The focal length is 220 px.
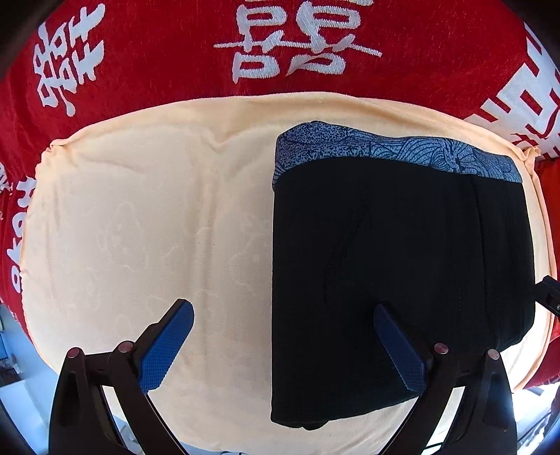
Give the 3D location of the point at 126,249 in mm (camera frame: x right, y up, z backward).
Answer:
(-175, -14, -199)

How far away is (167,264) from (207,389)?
0.141 metres

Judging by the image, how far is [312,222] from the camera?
11.7cm

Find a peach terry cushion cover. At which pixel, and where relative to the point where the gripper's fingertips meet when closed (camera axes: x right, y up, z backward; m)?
(140,227), offset (-0.157, 0.046, -0.074)

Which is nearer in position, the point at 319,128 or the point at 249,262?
the point at 319,128

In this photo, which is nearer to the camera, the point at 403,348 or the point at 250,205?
the point at 403,348

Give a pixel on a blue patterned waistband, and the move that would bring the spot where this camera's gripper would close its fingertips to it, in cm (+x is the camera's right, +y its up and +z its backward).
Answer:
(402, 150), offset (8.0, 9.2, 1.2)

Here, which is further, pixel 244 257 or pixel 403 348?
pixel 244 257

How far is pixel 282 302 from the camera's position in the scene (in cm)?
11.6

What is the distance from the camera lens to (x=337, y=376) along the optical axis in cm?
9.7

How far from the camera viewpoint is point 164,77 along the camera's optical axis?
17.9 centimetres

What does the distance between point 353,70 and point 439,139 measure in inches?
4.30

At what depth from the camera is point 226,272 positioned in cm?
20.2

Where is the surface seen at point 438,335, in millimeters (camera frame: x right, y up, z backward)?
(102, -64, -102)

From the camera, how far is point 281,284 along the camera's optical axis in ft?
0.390

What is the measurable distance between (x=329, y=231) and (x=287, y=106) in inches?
6.14

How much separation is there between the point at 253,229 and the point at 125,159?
0.671 ft

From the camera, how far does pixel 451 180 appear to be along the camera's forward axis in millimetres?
125

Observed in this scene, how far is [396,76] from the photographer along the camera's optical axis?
6.11 inches
